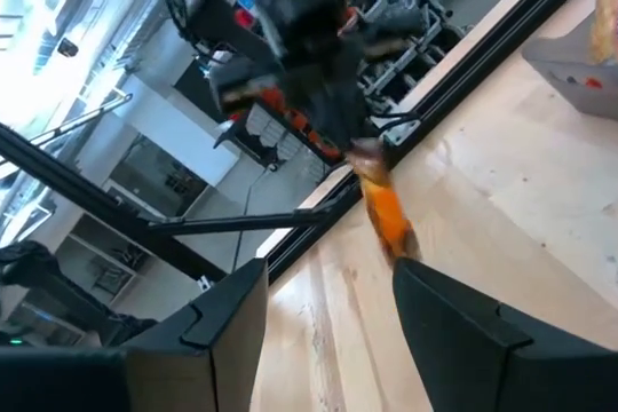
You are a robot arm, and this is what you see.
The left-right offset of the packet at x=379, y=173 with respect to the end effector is 5.6 centimeters to the right.
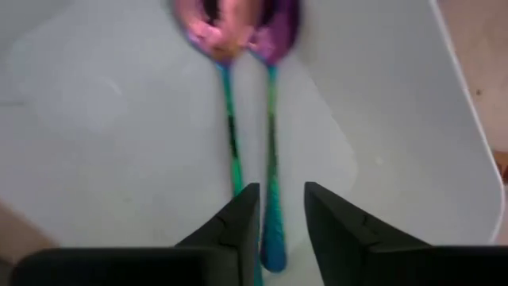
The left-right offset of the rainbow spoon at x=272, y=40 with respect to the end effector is 0.2 centimeters to the left.
